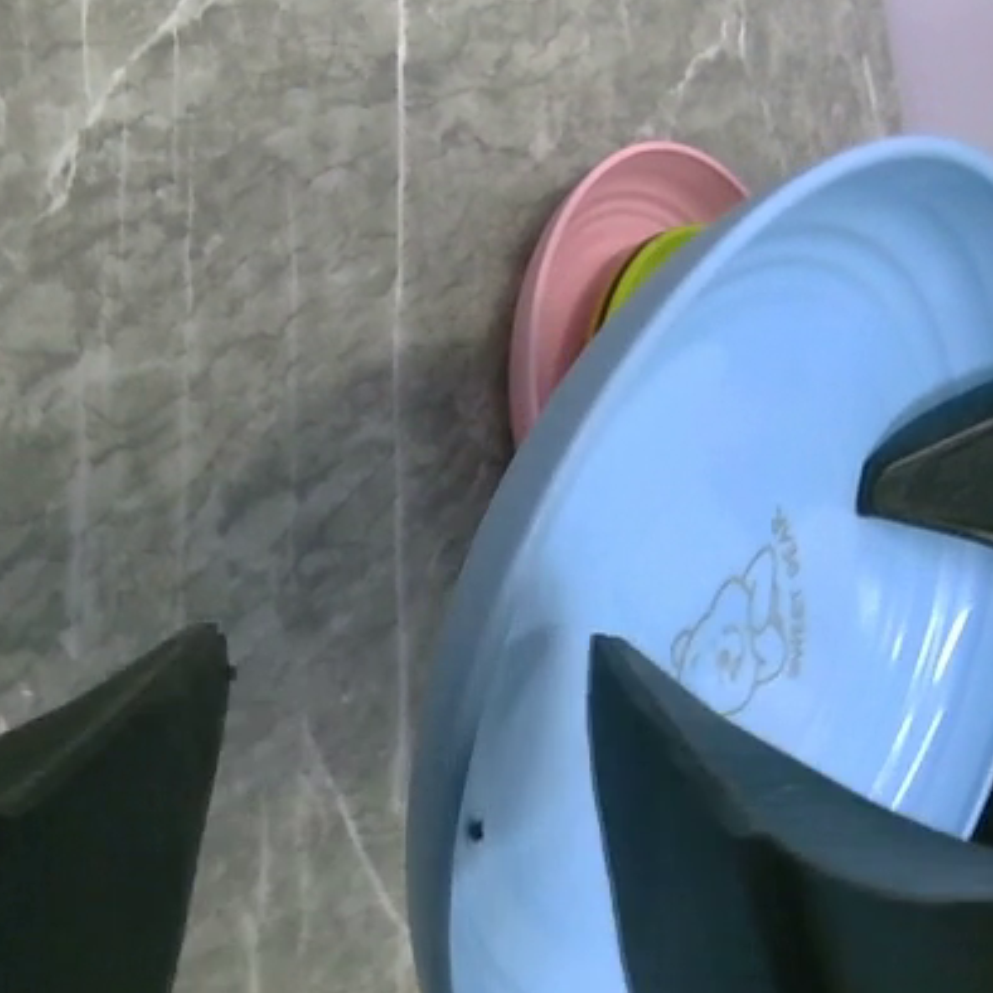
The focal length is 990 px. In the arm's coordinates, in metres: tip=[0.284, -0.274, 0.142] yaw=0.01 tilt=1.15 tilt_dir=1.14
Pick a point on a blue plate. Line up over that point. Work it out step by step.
Blue plate: at (676, 505)
Spot straight below the gripper: (62, 638)
Error right in the picture ≈ 0.053 m
Error up in the picture ≈ 0.026 m
Picture right, in the arm's axes = (cos(yaw), sin(yaw)) = (cos(0.01), sin(0.01)) = (1.000, 0.010)
Picture up, in the arm's axes = (-sin(yaw), cos(yaw)) = (-0.010, 1.000)
Move = error right · picture right + error up · picture up = 0.053 · (1.000, 0.010) + 0.026 · (-0.010, 1.000) = (0.053, 0.027) m
New position = tip + move = (0.284, -0.274) + (0.053, 0.027) = (0.337, -0.247) m
Length of the move = √(0.053² + 0.027²) = 0.059 m
Lined up to begin with (within 0.02 m)? 0.059 ≥ 0.02, so no
